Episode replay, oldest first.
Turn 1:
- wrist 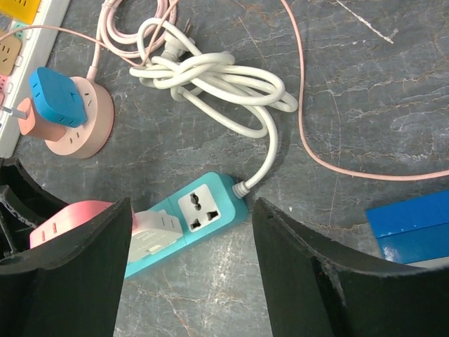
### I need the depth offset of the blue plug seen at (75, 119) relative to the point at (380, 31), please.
The blue plug seen at (75, 119) is farther by 5.8 centimetres.

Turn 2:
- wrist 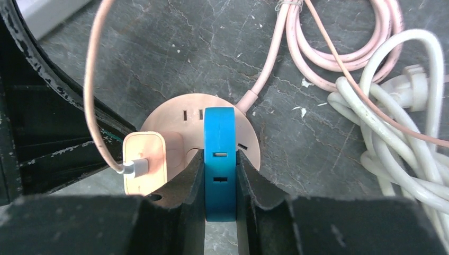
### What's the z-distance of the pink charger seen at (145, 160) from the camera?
That's 13.4 centimetres.

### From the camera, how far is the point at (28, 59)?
I'd say 9.8 centimetres.

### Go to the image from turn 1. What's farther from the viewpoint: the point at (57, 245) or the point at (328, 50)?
That would be the point at (328, 50).

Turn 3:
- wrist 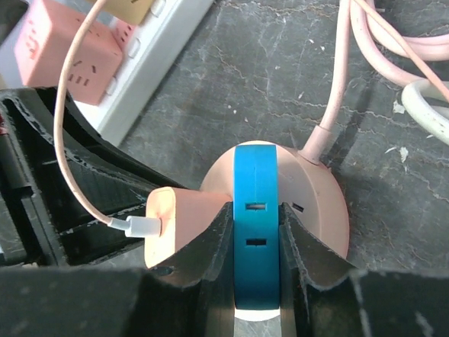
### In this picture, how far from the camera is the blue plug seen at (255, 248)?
Depth: 11.5 centimetres.

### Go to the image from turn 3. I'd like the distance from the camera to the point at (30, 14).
29.1 centimetres from the camera.

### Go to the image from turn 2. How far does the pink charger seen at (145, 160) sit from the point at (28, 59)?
Close to 7.1 centimetres.

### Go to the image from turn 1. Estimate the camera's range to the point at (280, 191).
Maybe 27.6 centimetres.

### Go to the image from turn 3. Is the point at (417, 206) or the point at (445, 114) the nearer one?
Closer: the point at (445, 114)

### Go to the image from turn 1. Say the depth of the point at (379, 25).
Depth: 26.2 centimetres.

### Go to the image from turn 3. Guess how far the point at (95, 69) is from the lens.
It's about 29.8 centimetres away.

